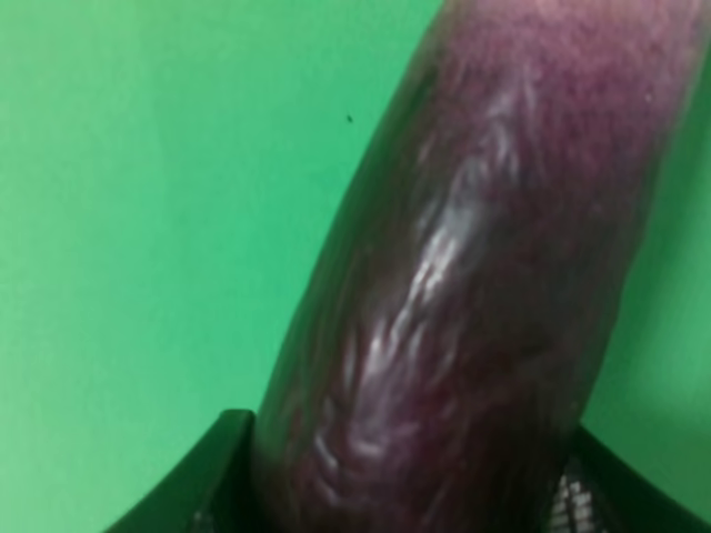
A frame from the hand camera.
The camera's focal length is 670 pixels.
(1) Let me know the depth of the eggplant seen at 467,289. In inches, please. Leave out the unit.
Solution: 3.3
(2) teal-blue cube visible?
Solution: Nope
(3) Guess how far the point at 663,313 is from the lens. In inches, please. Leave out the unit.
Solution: 5.5
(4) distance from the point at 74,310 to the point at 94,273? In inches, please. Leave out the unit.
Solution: 0.4
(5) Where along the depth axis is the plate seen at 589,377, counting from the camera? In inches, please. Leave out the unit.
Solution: Not in the image
